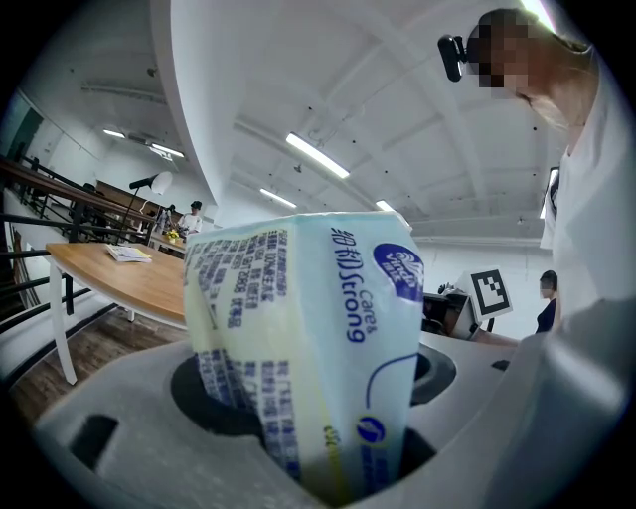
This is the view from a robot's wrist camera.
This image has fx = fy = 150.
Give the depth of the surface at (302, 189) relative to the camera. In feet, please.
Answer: 15.9ft
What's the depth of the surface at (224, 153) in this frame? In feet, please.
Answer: 9.5ft
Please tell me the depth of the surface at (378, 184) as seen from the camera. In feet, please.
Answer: 12.1ft
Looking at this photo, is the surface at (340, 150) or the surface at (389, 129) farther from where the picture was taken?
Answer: the surface at (340, 150)
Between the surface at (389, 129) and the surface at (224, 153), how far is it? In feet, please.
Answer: 11.9ft
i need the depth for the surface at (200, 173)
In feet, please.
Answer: 7.9ft
